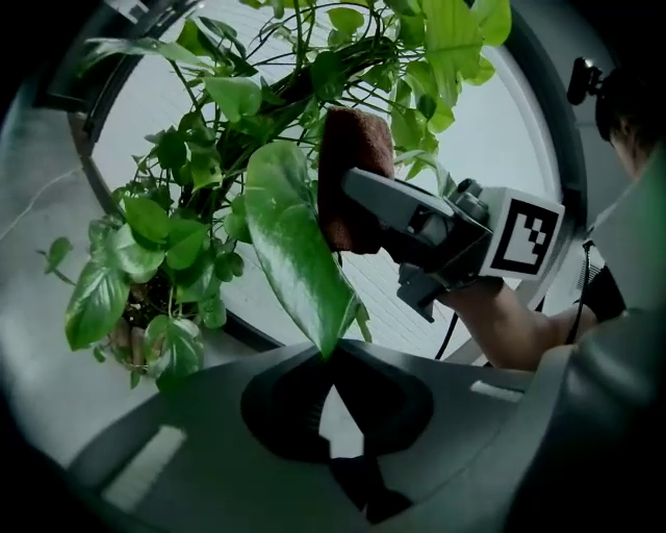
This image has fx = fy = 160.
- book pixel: not visible
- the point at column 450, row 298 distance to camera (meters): 0.141
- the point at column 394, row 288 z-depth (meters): 0.848
